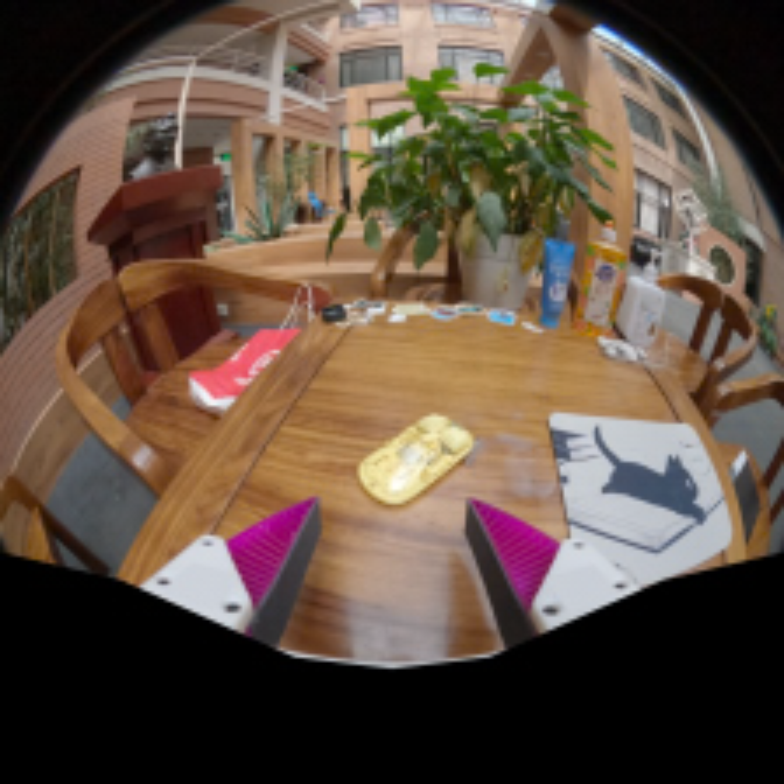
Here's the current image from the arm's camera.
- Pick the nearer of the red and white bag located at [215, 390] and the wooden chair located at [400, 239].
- The red and white bag.
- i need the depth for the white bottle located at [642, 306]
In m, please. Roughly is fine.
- 0.41 m.
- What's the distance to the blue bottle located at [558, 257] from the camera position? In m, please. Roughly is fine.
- 0.43 m.
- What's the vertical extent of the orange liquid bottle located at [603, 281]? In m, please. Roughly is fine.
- 0.17 m.
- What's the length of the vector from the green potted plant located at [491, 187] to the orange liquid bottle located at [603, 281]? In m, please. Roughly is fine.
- 0.59 m.
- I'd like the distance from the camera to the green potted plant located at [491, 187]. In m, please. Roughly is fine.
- 0.78 m.
